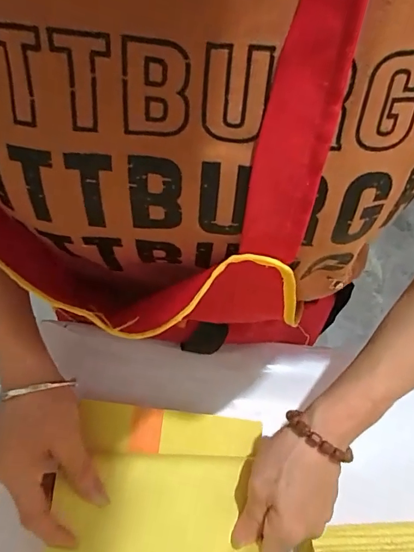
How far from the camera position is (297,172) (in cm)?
16.1

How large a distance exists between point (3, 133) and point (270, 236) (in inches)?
4.32

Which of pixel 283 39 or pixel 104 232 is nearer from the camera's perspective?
pixel 283 39

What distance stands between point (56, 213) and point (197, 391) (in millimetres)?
262

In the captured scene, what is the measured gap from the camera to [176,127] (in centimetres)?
16.1

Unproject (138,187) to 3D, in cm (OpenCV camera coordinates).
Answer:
(-2.7, -3.4, 17.1)

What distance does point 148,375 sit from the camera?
399 millimetres

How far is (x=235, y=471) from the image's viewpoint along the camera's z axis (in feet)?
1.076

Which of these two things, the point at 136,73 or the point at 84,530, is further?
the point at 84,530

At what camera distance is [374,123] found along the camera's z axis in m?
0.156

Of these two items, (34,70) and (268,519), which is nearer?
(34,70)

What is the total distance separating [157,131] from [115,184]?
2.6cm

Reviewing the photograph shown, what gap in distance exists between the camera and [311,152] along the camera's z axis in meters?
0.156

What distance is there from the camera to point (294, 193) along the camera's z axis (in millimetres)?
167

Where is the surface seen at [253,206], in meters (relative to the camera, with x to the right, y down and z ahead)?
(0.018, -0.027, 0.174)

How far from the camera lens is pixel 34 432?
295 millimetres

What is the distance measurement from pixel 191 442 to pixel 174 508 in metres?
0.054

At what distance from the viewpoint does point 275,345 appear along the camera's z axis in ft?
1.392

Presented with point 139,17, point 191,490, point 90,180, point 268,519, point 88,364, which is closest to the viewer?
point 139,17

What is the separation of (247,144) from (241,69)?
0.94 inches

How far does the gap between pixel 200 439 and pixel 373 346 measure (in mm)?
162

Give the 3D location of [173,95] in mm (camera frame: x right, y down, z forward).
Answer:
(-12, -61, 154)

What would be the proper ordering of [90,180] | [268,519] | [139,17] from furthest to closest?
[268,519] > [90,180] > [139,17]
